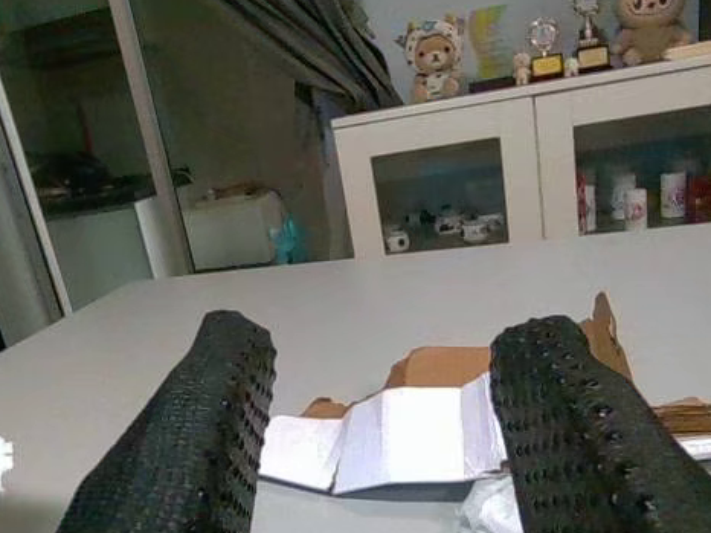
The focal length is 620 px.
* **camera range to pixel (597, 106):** 1050 mm.
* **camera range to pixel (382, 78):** 1416 mm.
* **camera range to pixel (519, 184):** 1113 mm.
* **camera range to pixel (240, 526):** 76 mm.
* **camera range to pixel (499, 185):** 1128 mm.
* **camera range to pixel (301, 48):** 1400 mm.
